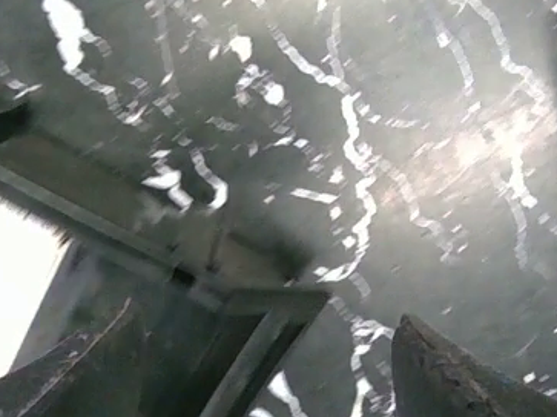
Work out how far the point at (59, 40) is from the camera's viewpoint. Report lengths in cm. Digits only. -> 26.2
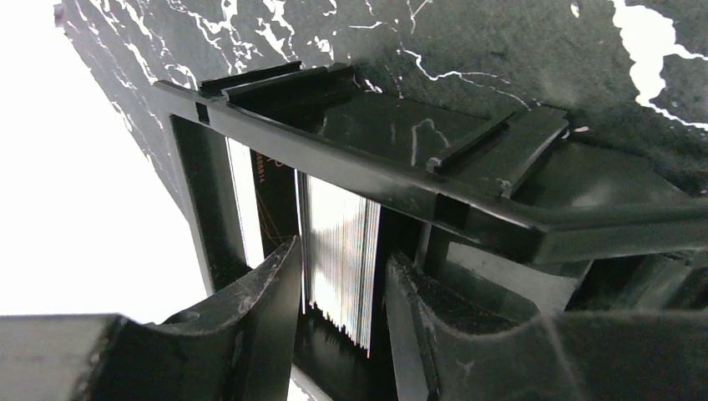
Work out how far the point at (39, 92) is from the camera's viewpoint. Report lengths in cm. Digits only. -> 39.1
